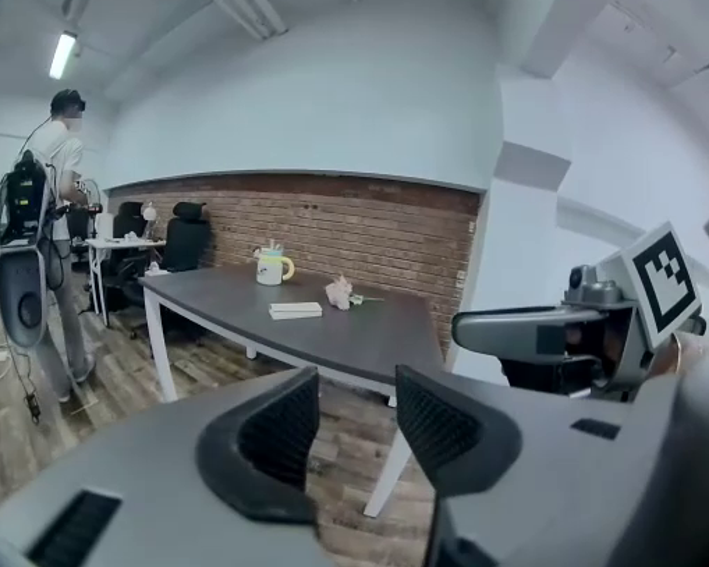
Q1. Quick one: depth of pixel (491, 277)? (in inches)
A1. 39.8 in

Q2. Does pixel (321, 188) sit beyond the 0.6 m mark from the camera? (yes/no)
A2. yes

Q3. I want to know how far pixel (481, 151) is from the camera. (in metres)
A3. 0.955 m

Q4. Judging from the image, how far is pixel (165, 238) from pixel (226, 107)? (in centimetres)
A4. 147.2 cm

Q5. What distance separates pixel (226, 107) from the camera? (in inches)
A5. 50.1 in

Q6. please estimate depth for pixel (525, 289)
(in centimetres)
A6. 96.7 cm

